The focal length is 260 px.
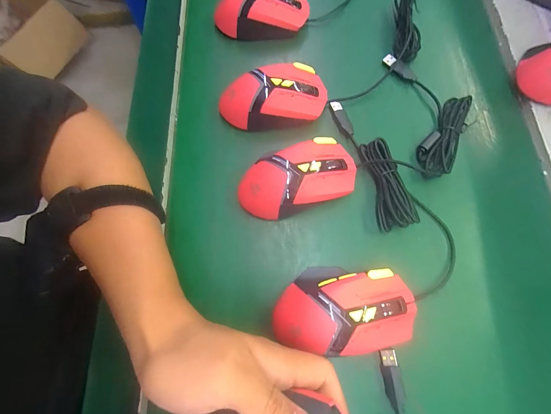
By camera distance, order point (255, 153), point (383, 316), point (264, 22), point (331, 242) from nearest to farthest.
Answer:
point (383, 316) → point (331, 242) → point (255, 153) → point (264, 22)

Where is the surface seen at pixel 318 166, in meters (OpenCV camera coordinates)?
(0.041, -0.039, 0.254)

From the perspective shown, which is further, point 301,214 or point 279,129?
point 279,129

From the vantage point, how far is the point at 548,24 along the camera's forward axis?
0.355 metres

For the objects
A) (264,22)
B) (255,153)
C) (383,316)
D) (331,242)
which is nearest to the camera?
(383,316)

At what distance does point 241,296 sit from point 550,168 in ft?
1.179

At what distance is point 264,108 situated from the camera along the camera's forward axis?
284 millimetres

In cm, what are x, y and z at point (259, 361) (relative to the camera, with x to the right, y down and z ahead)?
(-0.9, 9.2, 15.6)

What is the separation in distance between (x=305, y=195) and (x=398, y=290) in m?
0.117

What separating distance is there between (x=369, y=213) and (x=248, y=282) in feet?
0.473

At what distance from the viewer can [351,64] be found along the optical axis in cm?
41.9

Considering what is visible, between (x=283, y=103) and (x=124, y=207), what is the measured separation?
0.186 m

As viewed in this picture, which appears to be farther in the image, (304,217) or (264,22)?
(264,22)

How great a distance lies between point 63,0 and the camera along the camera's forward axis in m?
1.647

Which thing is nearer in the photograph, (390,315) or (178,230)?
(390,315)

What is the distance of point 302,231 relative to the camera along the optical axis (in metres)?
0.273

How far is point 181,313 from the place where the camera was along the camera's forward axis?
0.564 ft

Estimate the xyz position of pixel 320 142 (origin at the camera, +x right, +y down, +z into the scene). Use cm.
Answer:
(4.6, -6.6, 27.0)

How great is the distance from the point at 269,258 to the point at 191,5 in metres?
0.382

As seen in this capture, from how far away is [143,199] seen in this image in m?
0.228

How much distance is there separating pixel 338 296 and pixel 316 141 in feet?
0.492

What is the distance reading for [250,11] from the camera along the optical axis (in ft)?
1.081

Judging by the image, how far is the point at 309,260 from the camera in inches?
10.44
